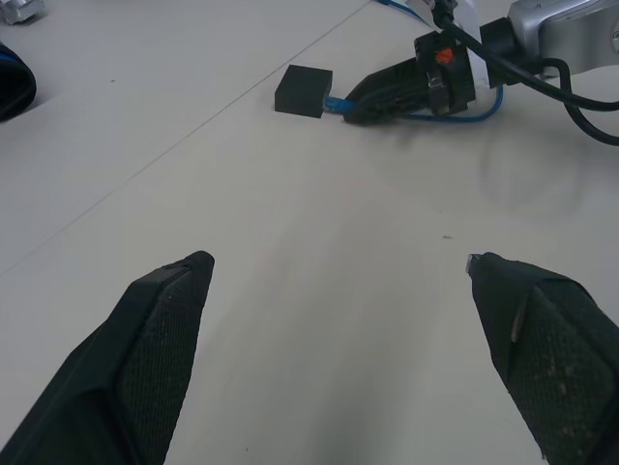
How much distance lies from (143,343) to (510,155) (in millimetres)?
324

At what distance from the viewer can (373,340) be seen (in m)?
0.21

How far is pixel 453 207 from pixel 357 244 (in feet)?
0.27

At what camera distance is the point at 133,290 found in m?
0.07

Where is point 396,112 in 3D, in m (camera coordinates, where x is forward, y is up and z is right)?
(0.310, 0.099, 0.071)

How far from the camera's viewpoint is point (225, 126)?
32.3 cm

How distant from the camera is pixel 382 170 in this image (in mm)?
300

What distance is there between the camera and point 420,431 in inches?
7.15

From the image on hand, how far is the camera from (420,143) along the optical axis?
0.32m

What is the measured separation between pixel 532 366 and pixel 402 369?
0.436 feet

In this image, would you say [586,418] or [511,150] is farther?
[511,150]

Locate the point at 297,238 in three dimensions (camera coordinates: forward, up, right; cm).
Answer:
(25.1, -0.3, -0.8)

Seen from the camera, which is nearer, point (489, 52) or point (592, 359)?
point (592, 359)

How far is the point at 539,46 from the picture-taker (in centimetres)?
26.1

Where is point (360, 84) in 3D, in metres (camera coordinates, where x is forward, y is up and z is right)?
(0.318, 0.125, 0.043)

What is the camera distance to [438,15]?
26.3cm

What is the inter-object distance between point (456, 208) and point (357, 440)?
17.4 cm

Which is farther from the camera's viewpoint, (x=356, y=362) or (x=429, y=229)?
(x=429, y=229)

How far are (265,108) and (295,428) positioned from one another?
264 mm

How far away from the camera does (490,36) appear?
10.51 inches

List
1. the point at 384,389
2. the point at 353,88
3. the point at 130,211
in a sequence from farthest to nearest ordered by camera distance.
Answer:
the point at 353,88
the point at 130,211
the point at 384,389

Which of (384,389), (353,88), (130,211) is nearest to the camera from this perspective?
(384,389)
